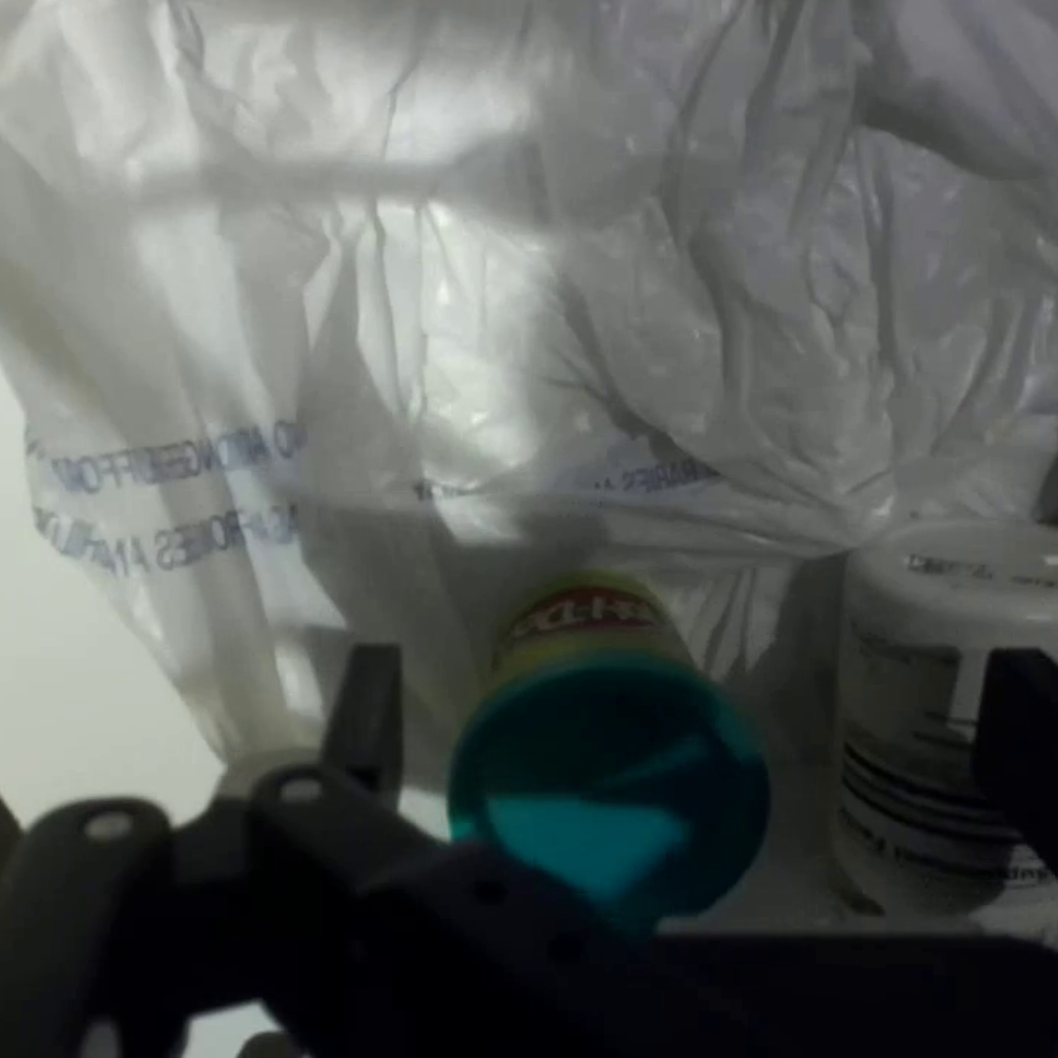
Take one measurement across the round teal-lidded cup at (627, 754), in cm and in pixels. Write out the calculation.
True span ≈ 5.1 cm
Edge pixels: (492, 682), (764, 827)
Span in the image = √((764 − 492)² + (827 − 682)²) = 308 px
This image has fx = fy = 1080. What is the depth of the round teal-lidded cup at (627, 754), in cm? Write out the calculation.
Distance = focal length × true span ÷ span in the image = 1080 × 5.1 ÷ 308 = 17.9 cm
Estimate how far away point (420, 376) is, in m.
0.197
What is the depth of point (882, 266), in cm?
18.6
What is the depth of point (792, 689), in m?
0.215
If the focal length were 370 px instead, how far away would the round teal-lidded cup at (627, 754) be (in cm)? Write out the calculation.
Distance = focal length × true span ÷ span in the image = 370 × 5.1 ÷ 308 = 6.1 cm
